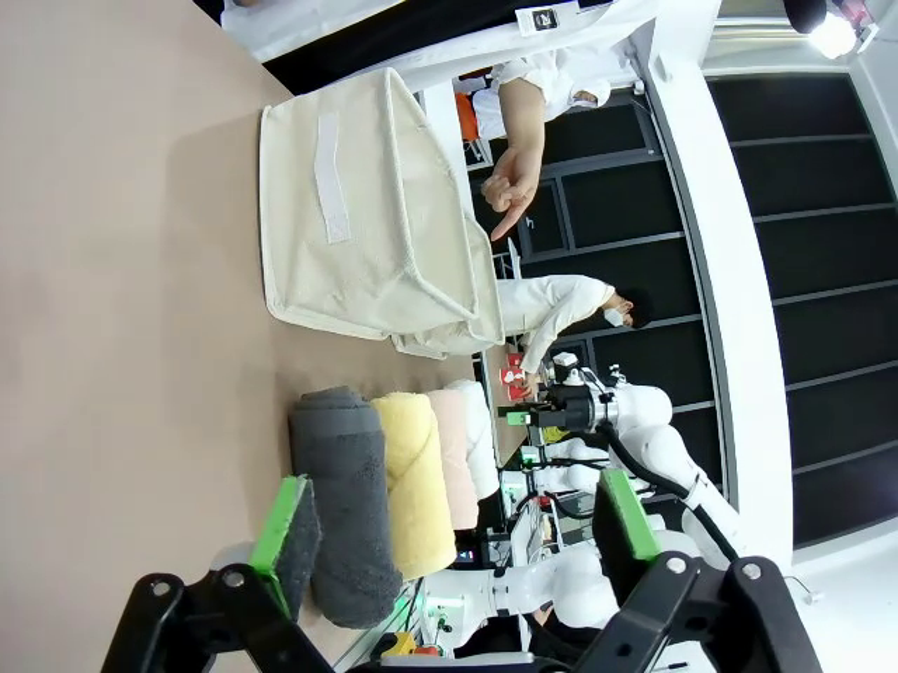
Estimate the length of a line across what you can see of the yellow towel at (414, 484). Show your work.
Actual size ≈ 21.5 cm
Endpoints: (402, 393), (427, 574)
Size in pixels = sqrt((427 - 402)^2 + (574 - 393)^2) = 183 px
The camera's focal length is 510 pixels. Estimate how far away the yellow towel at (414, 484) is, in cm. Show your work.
Depth = focal length * actual size / size in pixels = 510 * 21.5 / 183 = 59.9 cm
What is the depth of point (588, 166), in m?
4.411
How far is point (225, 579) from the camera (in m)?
0.097
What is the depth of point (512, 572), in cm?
103.4
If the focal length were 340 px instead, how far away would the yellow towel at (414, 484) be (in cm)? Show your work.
Depth = focal length * actual size / size in pixels = 340 * 21.5 / 183 = 39.9 cm
